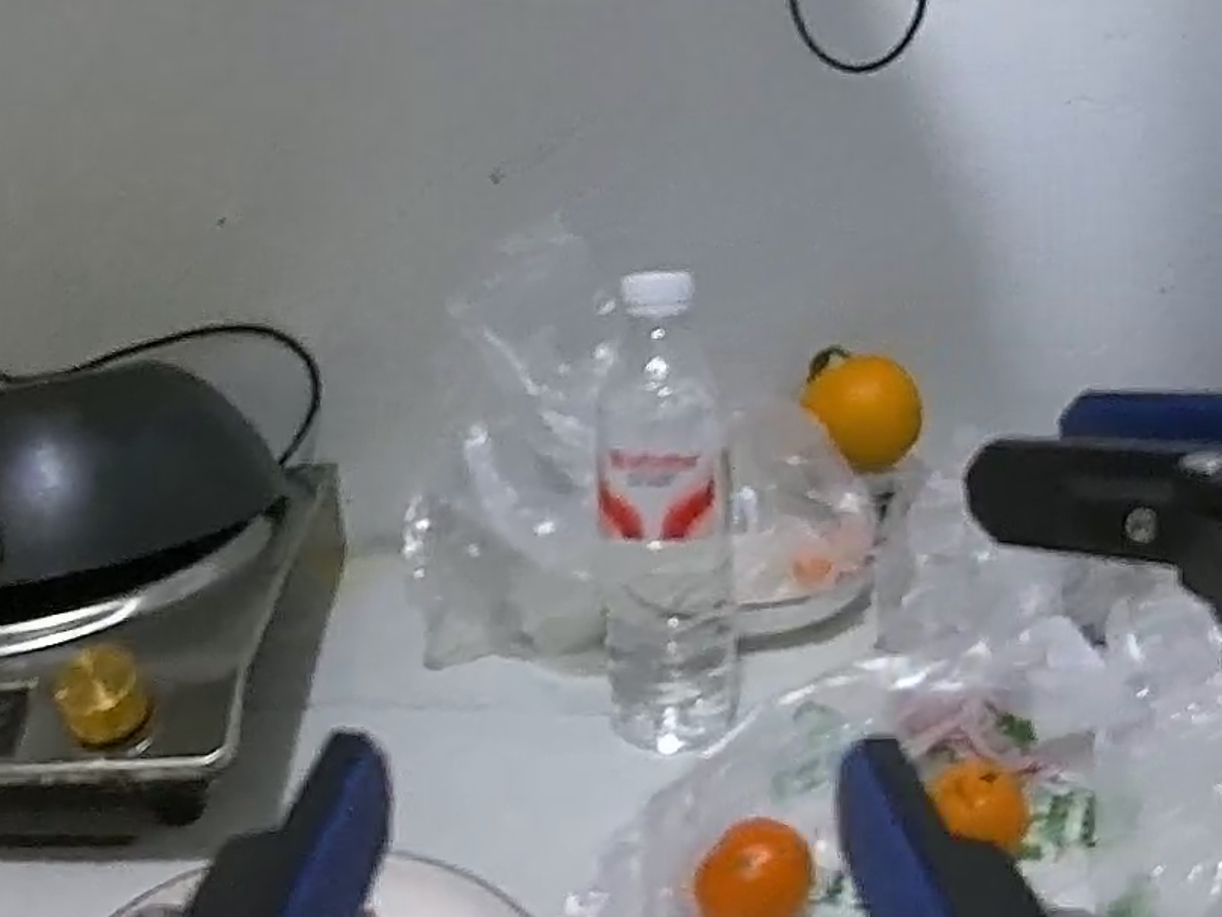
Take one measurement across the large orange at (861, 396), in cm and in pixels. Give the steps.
Physical size ≈ 9.3 cm
Edge pixels: (831, 359), (907, 453)
Size in the image = √((907 - 831)² + (453 - 359)²) = 121 px
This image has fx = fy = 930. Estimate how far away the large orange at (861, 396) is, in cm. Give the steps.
Distance from the camera = focal length · physical size / size in the image = 930 · 9.3 / 121 = 71.5 cm
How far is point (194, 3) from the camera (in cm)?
62.6
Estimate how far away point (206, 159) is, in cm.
66.8
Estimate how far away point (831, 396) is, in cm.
68.8
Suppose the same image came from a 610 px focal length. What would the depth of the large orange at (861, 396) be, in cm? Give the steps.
Distance from the camera = focal length · physical size / size in the image = 610 · 9.3 / 121 = 46.9 cm
